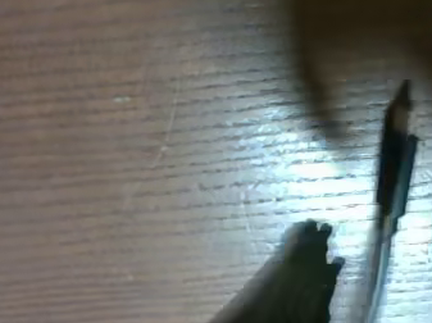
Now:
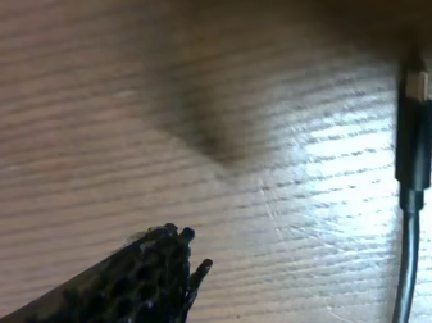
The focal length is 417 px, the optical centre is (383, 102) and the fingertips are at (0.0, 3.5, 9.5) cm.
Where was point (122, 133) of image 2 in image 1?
[111, 137]
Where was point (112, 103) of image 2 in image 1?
[106, 107]
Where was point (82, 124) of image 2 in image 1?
[72, 125]
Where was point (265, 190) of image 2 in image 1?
[246, 204]
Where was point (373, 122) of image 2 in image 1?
[358, 150]
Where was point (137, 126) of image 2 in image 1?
[128, 131]
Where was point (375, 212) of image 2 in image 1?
[349, 234]
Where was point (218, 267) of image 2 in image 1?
[189, 275]
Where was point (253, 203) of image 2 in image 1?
[232, 215]
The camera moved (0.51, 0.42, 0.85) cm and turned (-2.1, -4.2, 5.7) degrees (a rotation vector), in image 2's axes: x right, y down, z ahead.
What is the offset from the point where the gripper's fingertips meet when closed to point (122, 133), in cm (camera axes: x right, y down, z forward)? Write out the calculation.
In image 1: (111, 137)
Lens distortion: small
Without the rotation = (111, 137) rotated by (2.1, 4.2, -5.7) degrees = (157, 145)
Parallax in x = 157 - 122 = 35 px
Pixels from centre = 157 - 383 = -226 px
Depth = (focal length × move right - pixels from centre × move ahead) / parallax = (417 × 0.51 - (-226) × 0.85) / 35 = (212.67 - (-192.1)) / 35 = 404.77 / 35 = 11.6 cm
Right of the camera = (x - centre x) × depth / focal length = (122 - 383) × 11.6 / 417 = -7.3 cm
Down from the camera = (y - centre y) × depth / focal length = (133 - 102) × 11.6 / 417 = 0.9 cm
From the fingertips = (right, down, depth) - fingertips = (-7.3, 0.9, 11.6) - (0.0, 3.5, 9.5) = (-7.3, -2.6, 2.1) cm
Between the fingers? no
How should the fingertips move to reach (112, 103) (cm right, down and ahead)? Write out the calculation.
In image 1: (106, 107)
Lens distortion: small
Without the rotation = (106, 107) rotated by (2.1, 4.2, -5.7) degrees = (149, 117)
Parallax in x = 149 - 112 = 37 px
Pixels from centre = 149 - 383 = -234 px
Depth = (focal length × move right - pixels from centre × move ahead) / parallax = (417 × 0.51 - (-234) × 0.85) / 37 = (212.67 - (-198.9)) / 37 = 411.57 / 37 = 11.1 cm
Right of the camera = (x - centre x) × depth / focal length = (112 - 383) × 11.1 / 417 = -7.2 cm
Down from the camera = (y - centre y) × depth / focal length = (103 - 102) × 11.1 / 417 = 0.0 cm
From the fingertips = (right, down, depth) - fingertips = (-7.2, 0.0, 11.1) - (0.0, 3.5, 9.5) = (-7.2, -3.5, 1.6) cm
Between the fingers? no
